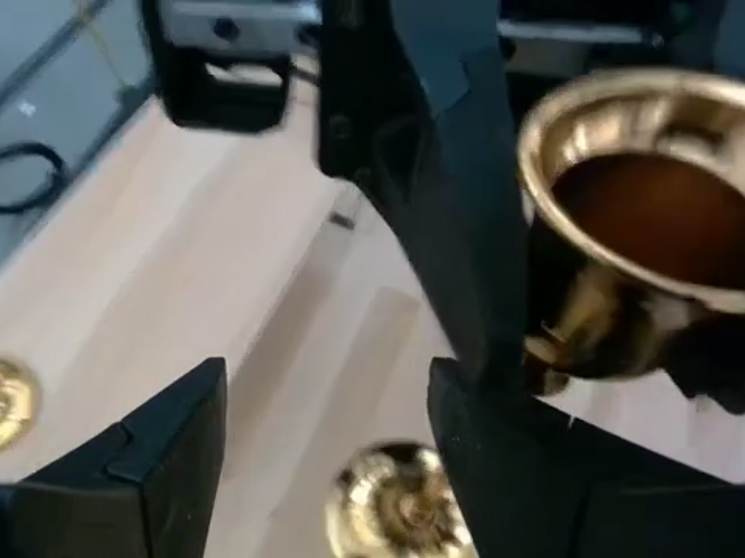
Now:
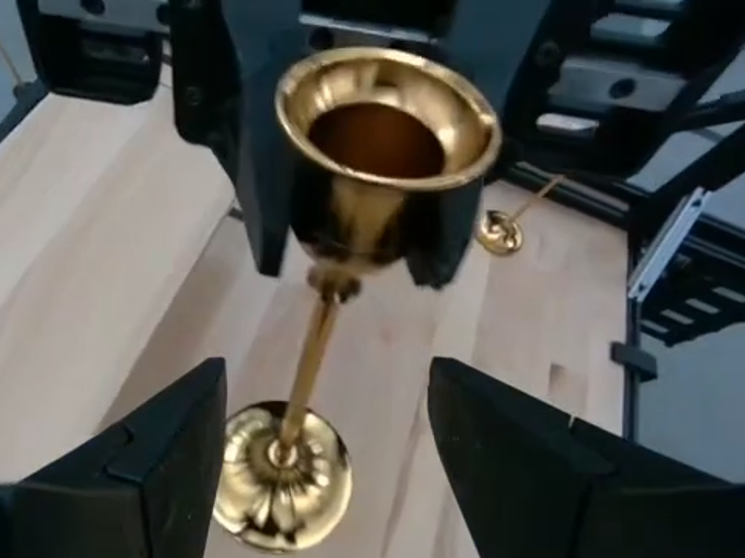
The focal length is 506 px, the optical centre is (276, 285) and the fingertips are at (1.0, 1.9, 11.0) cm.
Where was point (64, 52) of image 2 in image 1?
[192, 82]
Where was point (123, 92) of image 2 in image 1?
[250, 119]
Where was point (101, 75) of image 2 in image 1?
[227, 102]
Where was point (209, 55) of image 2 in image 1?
[364, 79]
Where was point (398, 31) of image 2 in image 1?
[601, 31]
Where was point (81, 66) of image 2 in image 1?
[207, 94]
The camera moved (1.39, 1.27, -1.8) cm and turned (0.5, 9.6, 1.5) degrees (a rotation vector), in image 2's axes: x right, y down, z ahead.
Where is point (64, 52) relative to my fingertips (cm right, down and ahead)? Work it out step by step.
Same point in image 1: (192, 82)
Lens distortion: too large to triangulate
Estimated depth ≈ 15.1 cm
Right of the camera = (x − centre x) × depth / focal length = (64 − 276) × 15.1 / 506 = -6.3 cm
Down from the camera = (y − centre y) × depth / focal length = (52 − 285) × 15.1 / 506 = -7.0 cm
Offset = (right, down, depth) − fingertips = (-6.3, -7.0, 15.1) − (1.0, 1.9, 11.0) = (-7.3, -8.9, 4.1) cm
Between the fingers? no
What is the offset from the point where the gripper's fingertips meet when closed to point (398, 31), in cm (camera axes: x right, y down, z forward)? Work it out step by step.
Same point in image 1: (601, 31)
Lens distortion: small
Without the rotation = (601, 31) rotated by (-0.5, -9.6, -1.5) degrees = (485, 51)
Shift in x = 485 − 398 = 87 px
Pixels from centre = 485 − 276 = 209 px
Depth = (focal length × move right − pixels from centre × move ahead) / shift = (506 × 1.39 − 209 × (-1.8)) / 87 = (703.34 − (-376.2)) / 87 = 1079.54 / 87 = 12.4 cm
Right of the camera = (x − centre x) × depth / focal length = (398 − 276) × 12.4 / 506 = 3.0 cm
Down from the camera = (y − centre y) × depth / focal length = (31 − 285) × 12.4 / 506 = -6.2 cm
Offset = (right, down, depth) − fingertips = (3.0, -6.2, 12.4) − (1.0, 1.9, 11.0) = (2.0, -8.1, 1.4) cm
Between the fingers? no
